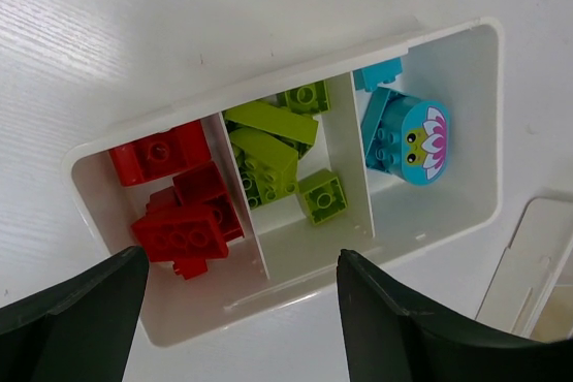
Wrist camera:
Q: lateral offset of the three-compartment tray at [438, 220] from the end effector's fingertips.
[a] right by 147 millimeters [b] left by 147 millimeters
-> [a] right by 147 millimeters
